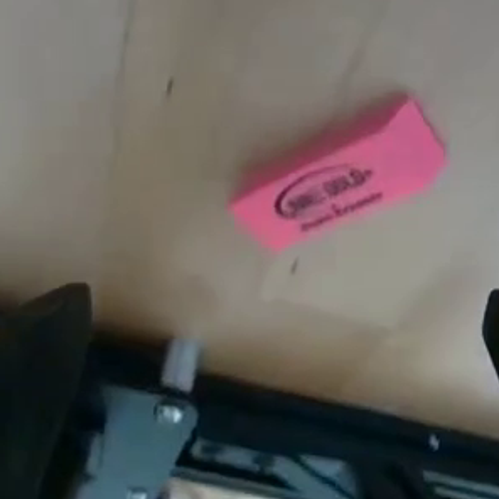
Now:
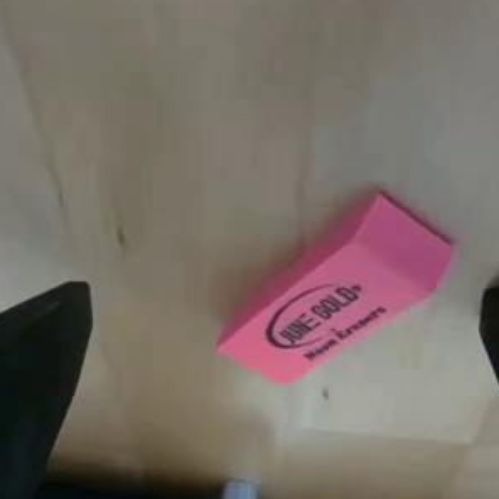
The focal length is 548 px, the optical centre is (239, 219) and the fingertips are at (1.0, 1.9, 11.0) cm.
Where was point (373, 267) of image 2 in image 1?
[387, 157]
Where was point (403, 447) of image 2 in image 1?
[339, 324]
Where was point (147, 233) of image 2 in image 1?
[189, 91]
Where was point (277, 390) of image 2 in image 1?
[253, 259]
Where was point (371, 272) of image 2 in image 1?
[384, 161]
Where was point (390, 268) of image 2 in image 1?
[402, 161]
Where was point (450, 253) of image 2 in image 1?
[445, 157]
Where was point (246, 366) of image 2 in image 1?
[244, 229]
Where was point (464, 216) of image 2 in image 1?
[465, 130]
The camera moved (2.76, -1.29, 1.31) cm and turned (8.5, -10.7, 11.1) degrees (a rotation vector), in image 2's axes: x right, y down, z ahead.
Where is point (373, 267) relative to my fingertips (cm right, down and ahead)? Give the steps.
In image 1: (387, 157)
Lens distortion: small
Without the rotation = (387, 157) rotated by (-8.5, 10.7, -11.1) degrees = (493, 198)
Parallax in x = 493 − 373 = 120 px
Pixels from centre = 493 − 239 = 254 px
Depth = (focal length × move right − pixels from centre × move ahead) ÷ parallax = (548 × 2.76 − 254 × 1.31) ÷ 120 = (1512.48 − 332.74) ÷ 120 = 1179.74 ÷ 120 = 9.8 cm
Right of the camera = (x − centre x) × depth ÷ focal length = (373 − 239) × 9.8 ÷ 548 = 2.4 cm
Down from the camera = (y − centre y) × depth ÷ focal length = (267 − 219) × 9.8 ÷ 548 = 0.9 cm
Offset = (right, down, depth) − fingertips = (2.4, 0.9, 9.8) − (1.0, 1.9, 11.0) = (1.4, -1.0, -1.2) cm
Between the fingers? maybe
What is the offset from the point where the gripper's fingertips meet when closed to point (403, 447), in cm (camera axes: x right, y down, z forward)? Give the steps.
In image 1: (339, 324)
Lens distortion: small
Without the rotation = (339, 324) rotated by (-8.5, 10.7, -11.1) degrees = (485, 386)
Parallax in x = 485 − 403 = 82 px
Pixels from centre = 485 − 239 = 246 px
Depth = (focal length × move right − pixels from centre × move ahead) ÷ parallax = (548 × 2.76 − 246 × 1.31) ÷ 82 = (1512.48 − 322.26) ÷ 82 = 1190.22 ÷ 82 = 14.5 cm
Right of the camera = (x − centre x) × depth ÷ focal length = (403 − 239) × 14.5 ÷ 548 = 4.3 cm
Down from the camera = (y − centre y) × depth ÷ focal length = (447 − 219) × 14.5 ÷ 548 = 6.0 cm
Offset = (right, down, depth) − fingertips = (4.3, 6.0, 14.5) − (1.0, 1.9, 11.0) = (3.3, 4.1, 3.5) cm
Between the fingers? no
